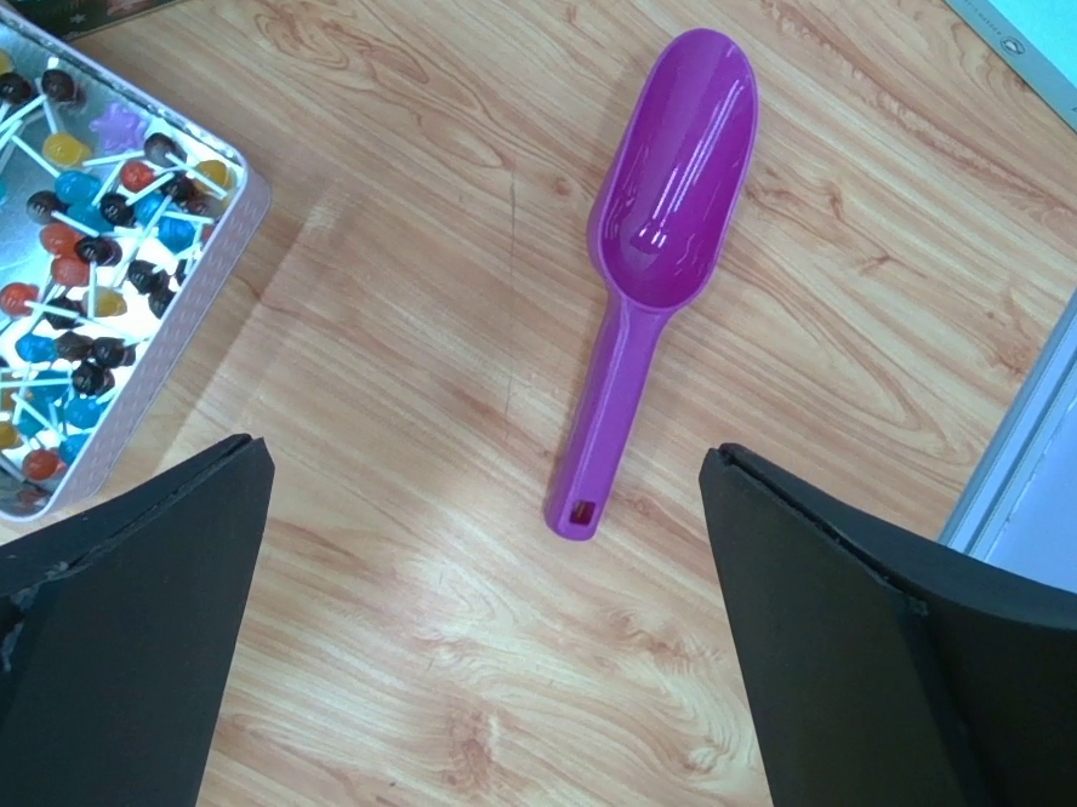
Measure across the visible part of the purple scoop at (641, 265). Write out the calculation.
Physical size: about 21.6 cm
Endpoints: (548, 489), (735, 44)
Size in the image = sqrt((735 - 548)^2 + (489 - 44)^2) = 483 px
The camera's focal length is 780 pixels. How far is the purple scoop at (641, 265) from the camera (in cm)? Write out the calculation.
Depth = focal length * physical size / size in the image = 780 * 21.6 / 483 = 34.9 cm
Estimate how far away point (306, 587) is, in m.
0.36
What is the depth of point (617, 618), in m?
0.38
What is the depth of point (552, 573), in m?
0.38
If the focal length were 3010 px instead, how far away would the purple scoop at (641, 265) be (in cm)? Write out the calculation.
Depth = focal length * physical size / size in the image = 3010 * 21.6 / 483 = 134.6 cm
